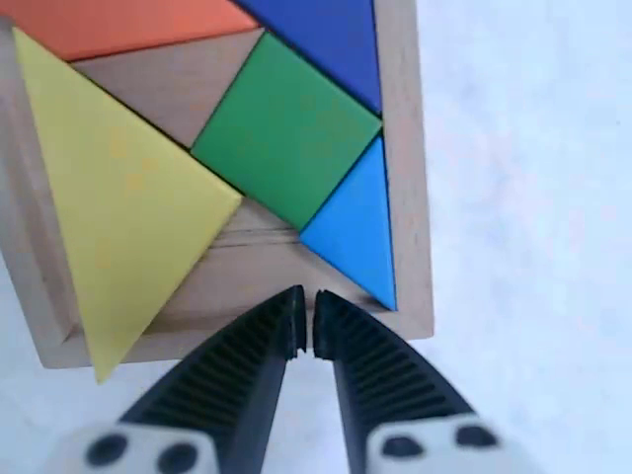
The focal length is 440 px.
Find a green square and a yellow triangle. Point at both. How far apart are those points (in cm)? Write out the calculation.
Green square: pixel (283, 137), depth ≈ 11.3 cm
Yellow triangle: pixel (141, 209), depth ≈ 11.8 cm
Offset across the image ≈ 4.2 cm
Depth offset = 11.8 - 11.3 = 0.5 cm
Total distance = √(offset across the image² + depth offset²) = √(4.2² + 0.5²) = 4.2 cm
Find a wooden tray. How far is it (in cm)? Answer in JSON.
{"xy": [258, 257], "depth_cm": 13.0}
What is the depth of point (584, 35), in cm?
10.9
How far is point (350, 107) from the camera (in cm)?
11.1
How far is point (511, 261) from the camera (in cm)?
12.8
